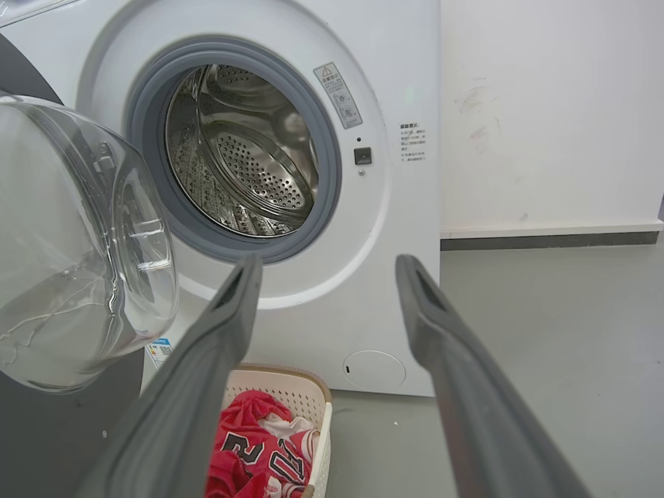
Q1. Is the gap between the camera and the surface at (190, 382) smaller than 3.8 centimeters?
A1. Nope.

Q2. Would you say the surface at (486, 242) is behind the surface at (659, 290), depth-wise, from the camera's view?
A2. Yep.

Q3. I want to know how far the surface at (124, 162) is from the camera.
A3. 40.1 centimeters.

